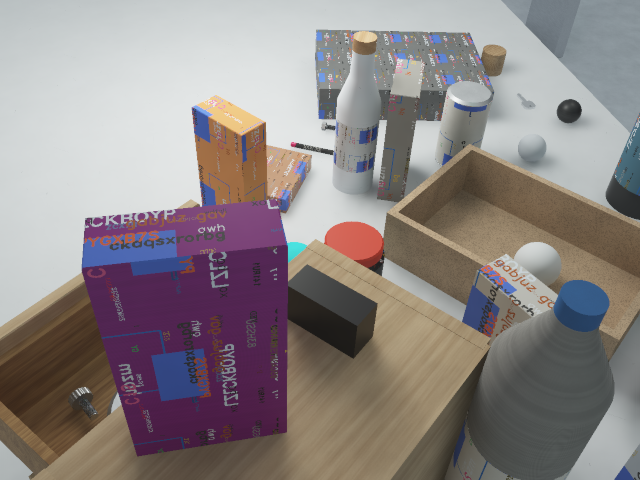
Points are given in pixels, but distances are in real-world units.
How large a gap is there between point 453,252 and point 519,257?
0.10 metres

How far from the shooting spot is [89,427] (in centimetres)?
55.4

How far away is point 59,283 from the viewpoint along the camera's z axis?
82.5cm

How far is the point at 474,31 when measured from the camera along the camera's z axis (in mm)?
1367

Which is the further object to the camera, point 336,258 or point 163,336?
point 336,258

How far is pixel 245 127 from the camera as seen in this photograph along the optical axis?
77.6cm

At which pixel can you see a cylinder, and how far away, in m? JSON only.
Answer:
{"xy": [493, 59], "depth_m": 1.212}

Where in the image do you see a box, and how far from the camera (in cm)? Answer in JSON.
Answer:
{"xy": [400, 129], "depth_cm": 87.9}

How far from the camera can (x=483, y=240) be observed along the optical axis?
0.91 metres

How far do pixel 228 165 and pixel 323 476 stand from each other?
0.47 meters

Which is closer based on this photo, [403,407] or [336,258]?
[403,407]

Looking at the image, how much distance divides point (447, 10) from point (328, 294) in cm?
111.8

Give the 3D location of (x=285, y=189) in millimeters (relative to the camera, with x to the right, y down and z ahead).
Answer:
(-48, -71, 934)

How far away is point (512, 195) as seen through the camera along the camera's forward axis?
93.1 centimetres

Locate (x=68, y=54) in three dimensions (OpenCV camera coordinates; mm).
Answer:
(-465, -343, 1235)

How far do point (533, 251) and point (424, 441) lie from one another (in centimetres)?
41.8

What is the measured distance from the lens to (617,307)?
82.8cm

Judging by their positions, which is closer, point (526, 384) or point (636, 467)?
point (526, 384)

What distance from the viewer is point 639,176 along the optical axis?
0.92m
